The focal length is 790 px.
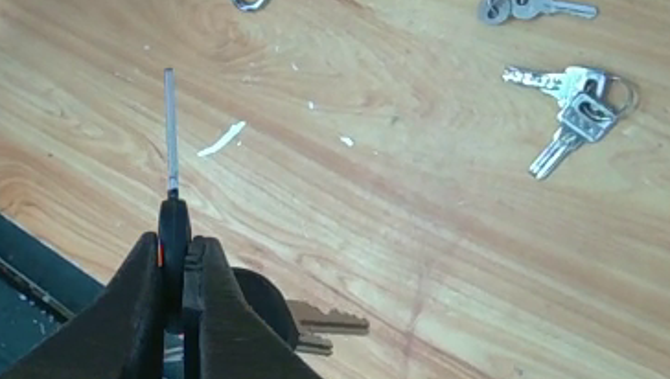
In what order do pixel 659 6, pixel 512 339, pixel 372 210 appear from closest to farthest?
pixel 659 6
pixel 512 339
pixel 372 210

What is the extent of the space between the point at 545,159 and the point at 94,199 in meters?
0.254

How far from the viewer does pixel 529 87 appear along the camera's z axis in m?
0.349

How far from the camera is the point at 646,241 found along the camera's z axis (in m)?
0.332

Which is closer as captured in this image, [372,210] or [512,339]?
[512,339]

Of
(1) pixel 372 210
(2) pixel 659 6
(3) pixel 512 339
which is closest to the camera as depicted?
(2) pixel 659 6

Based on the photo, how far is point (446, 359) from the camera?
1.211ft

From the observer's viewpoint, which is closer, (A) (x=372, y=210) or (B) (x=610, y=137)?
(B) (x=610, y=137)

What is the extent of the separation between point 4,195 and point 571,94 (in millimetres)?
347

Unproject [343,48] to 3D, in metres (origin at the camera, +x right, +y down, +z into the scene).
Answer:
(0.003, -0.068, 0.384)

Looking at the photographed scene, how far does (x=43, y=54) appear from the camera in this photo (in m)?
0.470

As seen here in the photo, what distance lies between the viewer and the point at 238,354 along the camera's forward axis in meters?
0.090

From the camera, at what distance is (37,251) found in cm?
48.4

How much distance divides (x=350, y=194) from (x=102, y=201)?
158 millimetres

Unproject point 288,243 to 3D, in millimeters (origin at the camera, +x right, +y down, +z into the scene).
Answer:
(-25, 27, 401)

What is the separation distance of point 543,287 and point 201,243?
23.9 cm

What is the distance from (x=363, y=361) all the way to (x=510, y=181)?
0.110m

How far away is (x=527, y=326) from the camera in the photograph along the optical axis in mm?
354

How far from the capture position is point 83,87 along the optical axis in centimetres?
45.7

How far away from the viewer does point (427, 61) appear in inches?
14.42

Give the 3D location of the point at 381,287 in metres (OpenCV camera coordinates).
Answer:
(0.020, 0.046, 0.381)

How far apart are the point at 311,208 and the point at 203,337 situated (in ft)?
0.985
